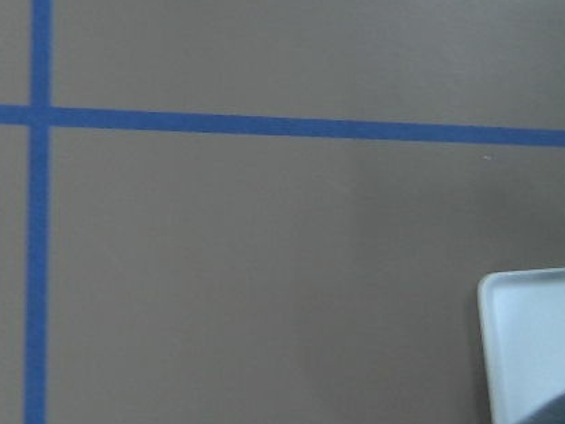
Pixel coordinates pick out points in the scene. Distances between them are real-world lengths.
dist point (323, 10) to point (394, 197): 4in
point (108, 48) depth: 13in
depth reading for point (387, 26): 14in
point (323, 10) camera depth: 14in
